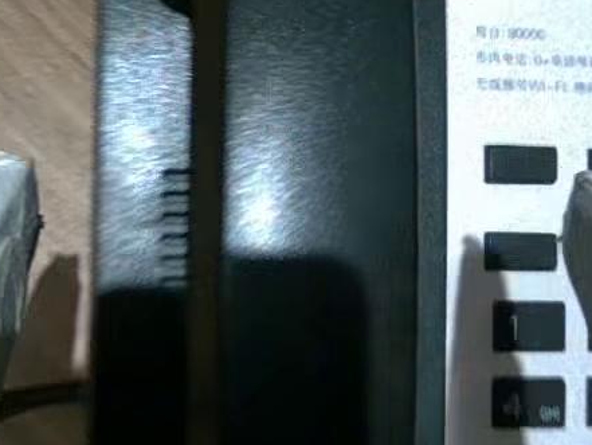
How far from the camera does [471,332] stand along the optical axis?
0.620 feet

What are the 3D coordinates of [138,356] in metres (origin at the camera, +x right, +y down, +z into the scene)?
(-0.032, 0.028, 0.176)

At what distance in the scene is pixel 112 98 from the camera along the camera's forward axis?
18.2 cm

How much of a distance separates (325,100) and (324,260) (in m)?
0.028

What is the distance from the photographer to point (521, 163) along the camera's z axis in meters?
0.195

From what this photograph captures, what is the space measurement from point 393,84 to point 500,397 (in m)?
0.074

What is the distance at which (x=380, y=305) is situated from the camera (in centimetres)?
15.2

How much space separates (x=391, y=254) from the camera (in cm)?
15.3

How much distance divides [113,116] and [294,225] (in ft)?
0.179

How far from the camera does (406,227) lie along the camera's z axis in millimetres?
155

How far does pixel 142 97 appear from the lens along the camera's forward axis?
0.182 meters

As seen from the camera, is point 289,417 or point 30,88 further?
point 30,88

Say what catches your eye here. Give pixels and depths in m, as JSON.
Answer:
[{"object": "black phone handset", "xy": [298, 75], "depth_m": 0.153}, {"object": "keys", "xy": [536, 403], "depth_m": 0.191}]

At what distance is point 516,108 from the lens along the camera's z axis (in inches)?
7.73

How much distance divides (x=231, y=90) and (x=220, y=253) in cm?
2.8

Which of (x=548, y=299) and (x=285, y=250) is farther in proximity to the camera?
(x=548, y=299)

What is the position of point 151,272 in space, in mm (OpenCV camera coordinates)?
(-30, 11, 178)

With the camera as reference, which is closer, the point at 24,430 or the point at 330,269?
the point at 330,269
